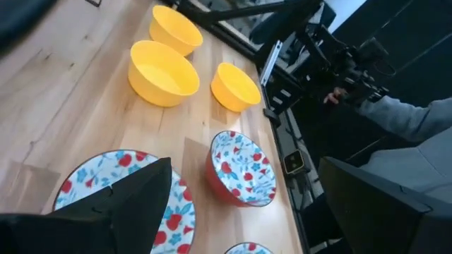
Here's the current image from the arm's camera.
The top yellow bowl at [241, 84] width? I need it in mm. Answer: 97 mm.
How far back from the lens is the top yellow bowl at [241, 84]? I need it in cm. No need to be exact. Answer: 55 cm.
